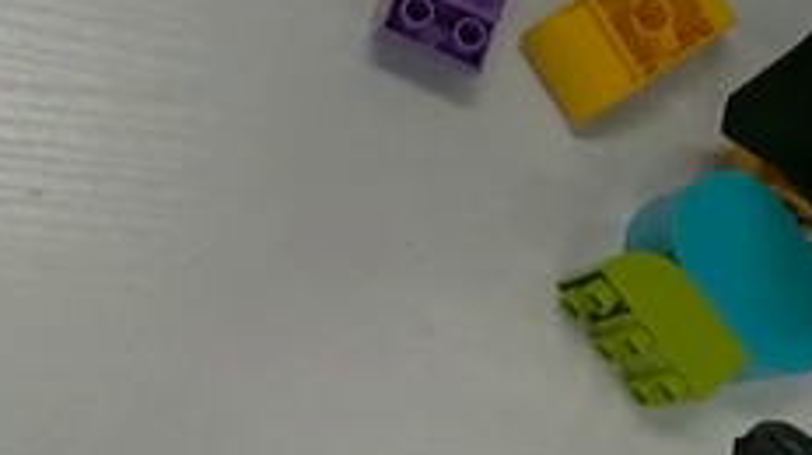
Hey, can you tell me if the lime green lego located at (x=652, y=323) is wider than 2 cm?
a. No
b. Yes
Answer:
b
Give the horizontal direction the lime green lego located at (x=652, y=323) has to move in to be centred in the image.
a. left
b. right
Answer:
a
